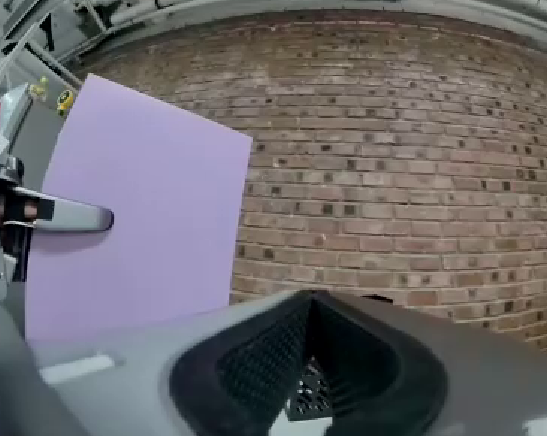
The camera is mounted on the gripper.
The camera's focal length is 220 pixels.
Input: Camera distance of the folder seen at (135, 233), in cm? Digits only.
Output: 24.9
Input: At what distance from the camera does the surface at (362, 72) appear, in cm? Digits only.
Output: 84.5
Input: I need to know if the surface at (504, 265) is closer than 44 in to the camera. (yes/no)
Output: yes
